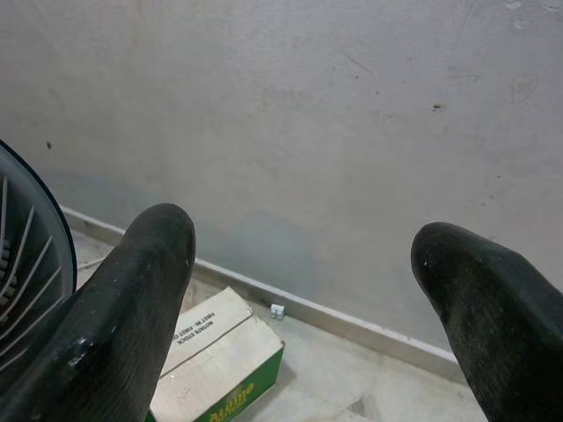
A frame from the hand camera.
Input: Check: pixel (450, 320) nearer than 3 cm to camera? Write 1 for yes and 0 for no.
Output: 0
Input: Measure how far pixel (246, 59) and pixel (450, 320) are from each other. Use cm.
Output: 61.4 cm or so.
Input: Taking 40 cm as the threshold, is pixel (3, 61) beyond it from the camera? Write 1 for yes and 0 for no.
Output: 1
Input: Tell me how far into the scene pixel (210, 383) sits, measured from the camera. Use cm.
Output: The depth is 68.2 cm.
Input: Distance of pixel (10, 192) from the lens? Use cm.
Output: Approximately 21.9 cm.
